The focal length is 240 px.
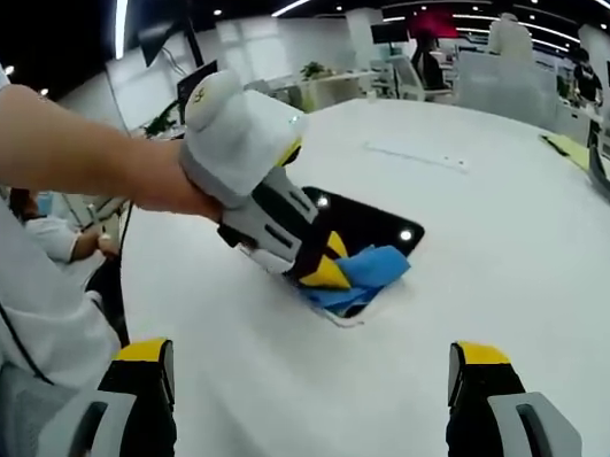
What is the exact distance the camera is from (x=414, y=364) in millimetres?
155

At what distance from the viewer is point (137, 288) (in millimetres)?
307

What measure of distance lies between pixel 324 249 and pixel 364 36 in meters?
5.926

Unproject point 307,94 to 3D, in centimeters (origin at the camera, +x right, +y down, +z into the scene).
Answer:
(4.6, -218.3, 352.4)

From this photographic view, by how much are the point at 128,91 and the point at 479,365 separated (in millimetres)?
4508

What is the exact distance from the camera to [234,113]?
0.116 m

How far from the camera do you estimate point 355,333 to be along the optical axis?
19.2cm

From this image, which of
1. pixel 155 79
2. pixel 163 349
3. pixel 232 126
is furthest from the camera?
pixel 155 79

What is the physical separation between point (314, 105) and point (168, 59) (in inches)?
104.07

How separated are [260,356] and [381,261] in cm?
13.9

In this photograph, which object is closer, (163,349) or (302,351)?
(163,349)

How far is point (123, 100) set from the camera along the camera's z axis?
8.738ft

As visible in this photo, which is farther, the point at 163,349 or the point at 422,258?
the point at 422,258

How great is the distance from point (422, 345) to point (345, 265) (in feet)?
0.323

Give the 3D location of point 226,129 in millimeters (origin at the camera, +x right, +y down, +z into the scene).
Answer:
(-42, -55, 120)

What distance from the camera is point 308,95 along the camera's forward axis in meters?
3.514

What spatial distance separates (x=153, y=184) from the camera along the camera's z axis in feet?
0.499

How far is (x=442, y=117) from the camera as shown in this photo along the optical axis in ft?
2.074

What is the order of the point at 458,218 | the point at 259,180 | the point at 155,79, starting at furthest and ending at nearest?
the point at 155,79 > the point at 458,218 > the point at 259,180

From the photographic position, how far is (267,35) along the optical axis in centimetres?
351.6

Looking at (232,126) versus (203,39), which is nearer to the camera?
(232,126)

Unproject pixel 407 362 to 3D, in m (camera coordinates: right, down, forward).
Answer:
(0.082, 0.105, 0.158)
